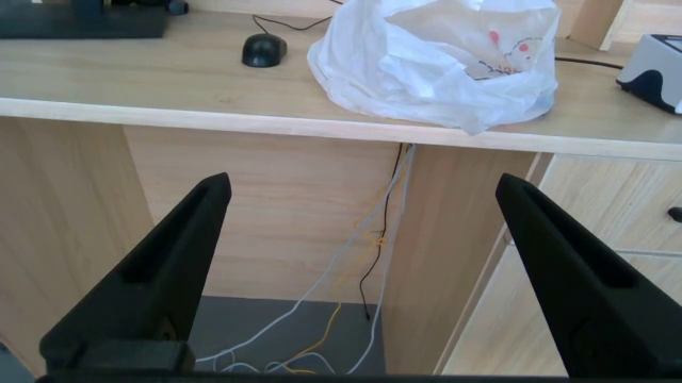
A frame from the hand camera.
estimated depth of point (297, 256): 110.7 centimetres.
point (69, 270) range from camera: 74.6 centimetres.
point (596, 69) distance from viewpoint: 52.7 centimetres.
closer to viewer point (117, 307) vs point (419, 353): Point (117, 307).
point (596, 314) depth: 8.0 centimetres.
range to point (358, 295): 120.2 centimetres.
